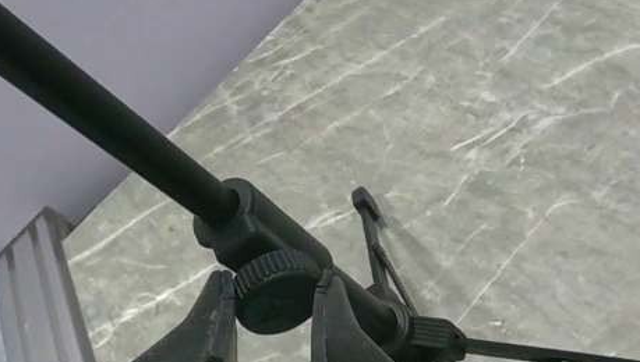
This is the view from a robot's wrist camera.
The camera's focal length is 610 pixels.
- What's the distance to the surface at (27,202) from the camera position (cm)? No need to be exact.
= 51
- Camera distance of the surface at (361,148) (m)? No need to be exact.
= 0.36
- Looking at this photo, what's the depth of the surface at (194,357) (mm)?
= 91
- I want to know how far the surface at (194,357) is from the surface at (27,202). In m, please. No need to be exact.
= 0.48
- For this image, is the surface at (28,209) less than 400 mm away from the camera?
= No
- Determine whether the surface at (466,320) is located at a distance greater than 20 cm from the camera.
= Yes
